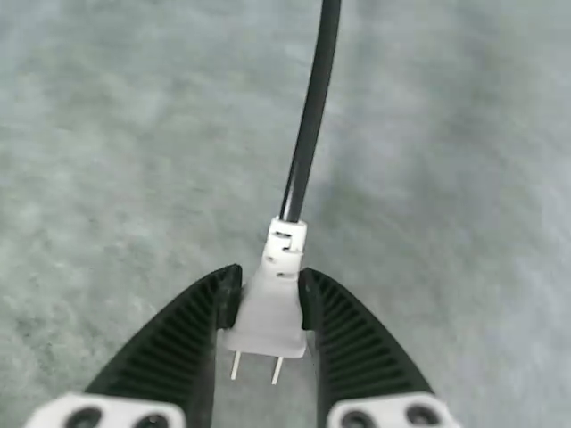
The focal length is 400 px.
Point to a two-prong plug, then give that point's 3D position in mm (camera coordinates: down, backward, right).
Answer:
[268, 325], at (34, -118, -4)

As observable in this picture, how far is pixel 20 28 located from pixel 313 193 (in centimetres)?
11.0

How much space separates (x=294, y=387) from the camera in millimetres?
186

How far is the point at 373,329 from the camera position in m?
0.10

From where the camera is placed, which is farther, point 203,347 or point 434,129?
point 434,129

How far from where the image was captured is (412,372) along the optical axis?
86 millimetres

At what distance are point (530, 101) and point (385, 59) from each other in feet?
0.22

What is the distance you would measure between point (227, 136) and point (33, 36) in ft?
0.22

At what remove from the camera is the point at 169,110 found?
0.14 metres

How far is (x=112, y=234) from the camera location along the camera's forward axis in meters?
0.15

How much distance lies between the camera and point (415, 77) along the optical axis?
0.509 feet

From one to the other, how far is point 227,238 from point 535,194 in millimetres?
140

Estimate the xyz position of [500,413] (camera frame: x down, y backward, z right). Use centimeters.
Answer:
(11.3, -22.5, 12.2)

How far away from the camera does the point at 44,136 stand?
0.436 feet

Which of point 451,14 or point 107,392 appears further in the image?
point 451,14

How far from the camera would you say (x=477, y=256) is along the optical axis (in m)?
0.19

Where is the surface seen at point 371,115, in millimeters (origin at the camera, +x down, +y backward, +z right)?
(-36, -156, 35)

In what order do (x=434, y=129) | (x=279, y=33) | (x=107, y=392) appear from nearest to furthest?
(x=107, y=392)
(x=279, y=33)
(x=434, y=129)
